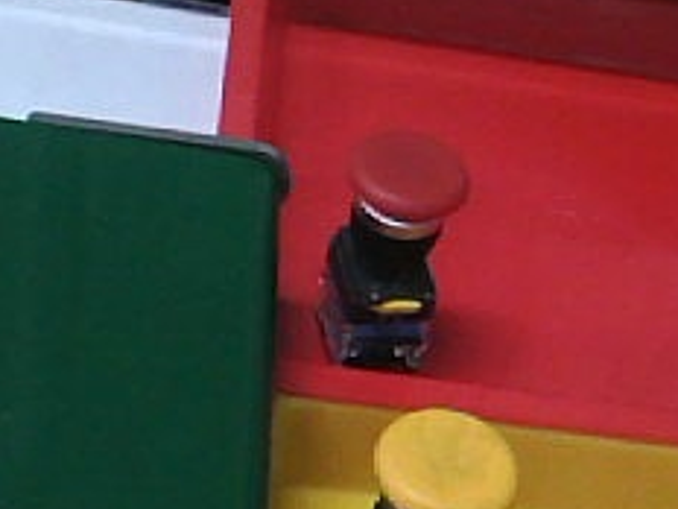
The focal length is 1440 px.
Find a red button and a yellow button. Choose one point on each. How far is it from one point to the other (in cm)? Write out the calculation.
Red button: pixel (407, 174), depth ≈ 43.4 cm
Yellow button: pixel (445, 460), depth ≈ 36.4 cm
Offset in the image plane ≈ 8.6 cm
Depth offset = 43.4 - 36.4 = 7.0 cm
Total distance = √(offset in the image plane² + depth offset²) = √(8.6² + 7.0²) = 11.1 cm
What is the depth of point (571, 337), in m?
0.510
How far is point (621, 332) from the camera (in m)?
0.517
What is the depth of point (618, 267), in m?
0.539
